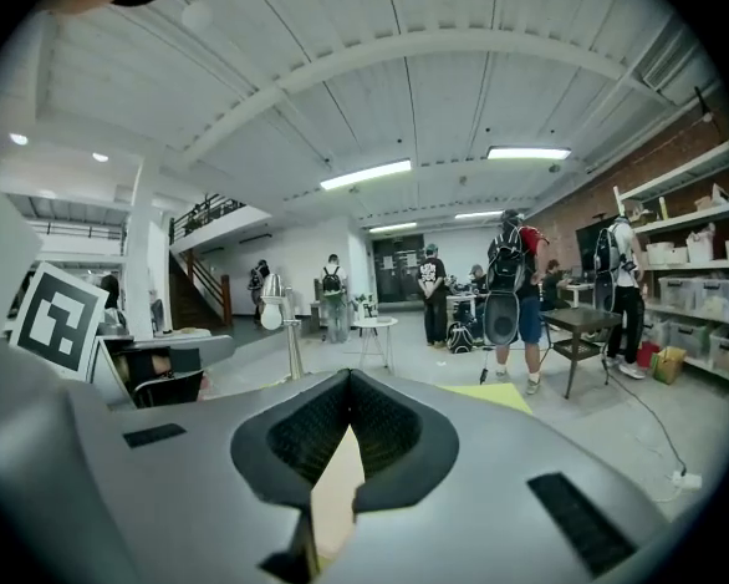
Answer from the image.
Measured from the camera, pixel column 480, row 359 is 2.27 metres away.
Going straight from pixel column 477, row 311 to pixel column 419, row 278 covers 1.18 metres.
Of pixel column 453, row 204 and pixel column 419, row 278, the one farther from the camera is pixel column 453, row 204.
